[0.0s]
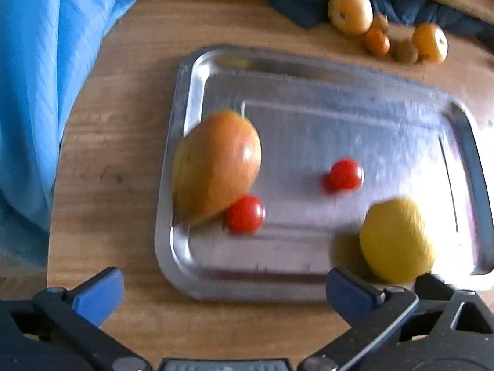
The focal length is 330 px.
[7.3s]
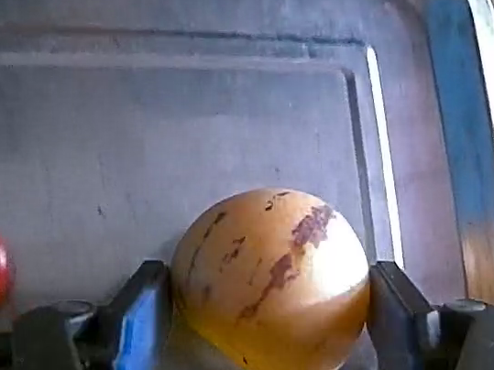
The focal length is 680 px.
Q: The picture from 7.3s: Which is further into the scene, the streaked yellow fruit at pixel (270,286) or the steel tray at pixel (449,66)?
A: The steel tray.
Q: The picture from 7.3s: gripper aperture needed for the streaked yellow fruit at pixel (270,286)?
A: Somewhere near 44 mm.
